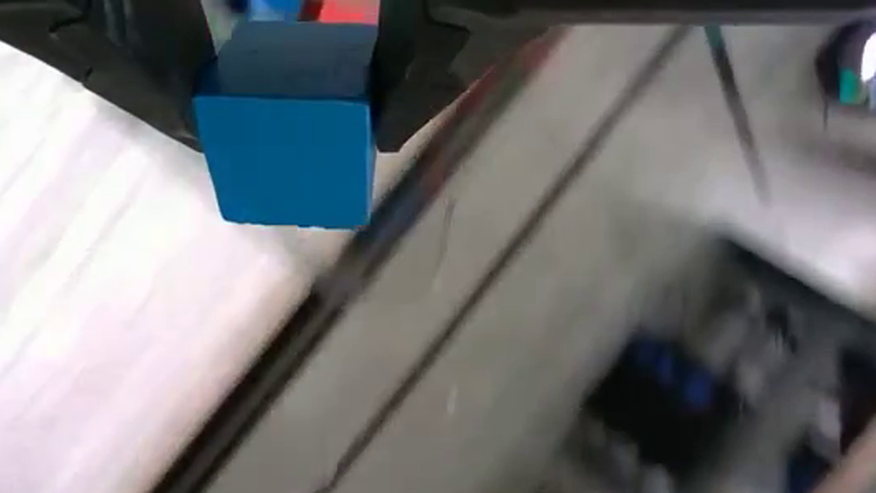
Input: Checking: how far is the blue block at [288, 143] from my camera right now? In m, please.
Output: 0.090
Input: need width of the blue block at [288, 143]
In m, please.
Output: 0.030
